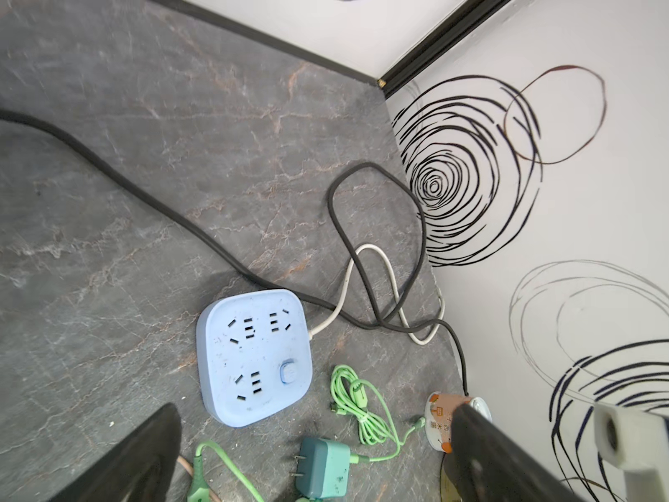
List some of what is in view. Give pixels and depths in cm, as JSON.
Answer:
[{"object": "blue socket block", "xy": [256, 356], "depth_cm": 23.3}]

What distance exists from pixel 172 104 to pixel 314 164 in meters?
0.173

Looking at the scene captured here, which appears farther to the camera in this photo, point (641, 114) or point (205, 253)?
point (641, 114)

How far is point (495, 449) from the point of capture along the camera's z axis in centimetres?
7.5

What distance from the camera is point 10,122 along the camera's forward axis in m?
0.181

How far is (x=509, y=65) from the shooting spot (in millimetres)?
458

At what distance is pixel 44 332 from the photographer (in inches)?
6.73

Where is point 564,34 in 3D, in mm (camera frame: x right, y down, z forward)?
(318, -281, 413)

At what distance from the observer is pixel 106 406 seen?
184 millimetres

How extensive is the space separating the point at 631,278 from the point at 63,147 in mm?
638

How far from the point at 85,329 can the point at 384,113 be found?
51.9cm

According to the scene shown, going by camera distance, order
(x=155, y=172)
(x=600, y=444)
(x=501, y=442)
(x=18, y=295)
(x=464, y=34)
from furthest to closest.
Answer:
(x=464, y=34)
(x=155, y=172)
(x=600, y=444)
(x=18, y=295)
(x=501, y=442)

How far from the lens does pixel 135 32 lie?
0.253 m

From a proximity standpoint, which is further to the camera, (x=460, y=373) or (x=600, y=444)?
(x=460, y=373)

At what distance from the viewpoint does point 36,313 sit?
17.0cm

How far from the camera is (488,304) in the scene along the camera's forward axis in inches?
20.48

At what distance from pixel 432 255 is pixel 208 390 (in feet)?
1.583

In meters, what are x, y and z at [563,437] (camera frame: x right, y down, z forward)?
(0.363, 0.277, 0.466)
